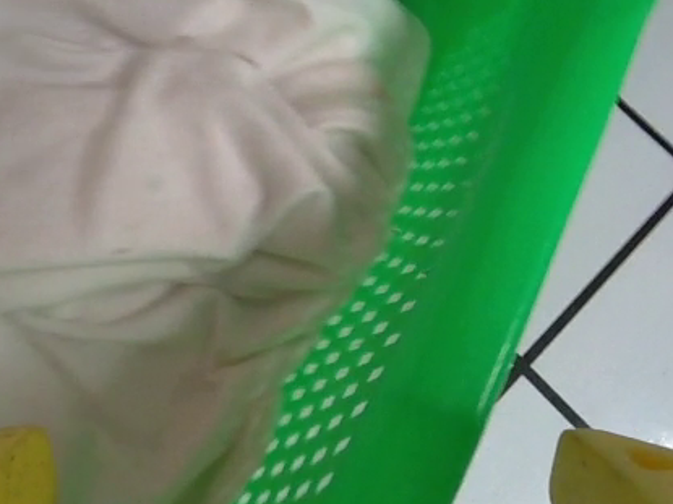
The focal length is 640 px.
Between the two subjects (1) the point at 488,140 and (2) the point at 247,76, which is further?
(2) the point at 247,76

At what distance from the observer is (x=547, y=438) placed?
0.671ft

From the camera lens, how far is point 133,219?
5.91 inches

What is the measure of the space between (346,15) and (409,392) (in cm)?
10.9

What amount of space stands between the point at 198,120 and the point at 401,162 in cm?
5.5

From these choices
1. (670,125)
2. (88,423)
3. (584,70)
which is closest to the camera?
(584,70)

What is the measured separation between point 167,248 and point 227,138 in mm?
31

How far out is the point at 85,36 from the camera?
0.16 meters

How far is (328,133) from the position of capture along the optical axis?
167 millimetres

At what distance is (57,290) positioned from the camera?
5.99 inches

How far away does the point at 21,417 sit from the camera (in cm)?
15.6

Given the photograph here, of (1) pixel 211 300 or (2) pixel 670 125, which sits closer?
(1) pixel 211 300

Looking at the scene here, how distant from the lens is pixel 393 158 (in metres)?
0.17

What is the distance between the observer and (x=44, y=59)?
0.16 meters

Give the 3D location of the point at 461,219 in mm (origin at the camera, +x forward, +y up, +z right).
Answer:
(129, 7, 25)

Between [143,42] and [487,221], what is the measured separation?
105mm

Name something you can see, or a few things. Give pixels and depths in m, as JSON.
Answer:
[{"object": "basket wall", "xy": [510, 159], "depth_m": 0.126}, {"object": "cream t-shirt", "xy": [102, 159], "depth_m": 0.151}]

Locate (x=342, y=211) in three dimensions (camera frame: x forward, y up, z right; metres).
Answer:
(0.161, 0.010, 0.001)
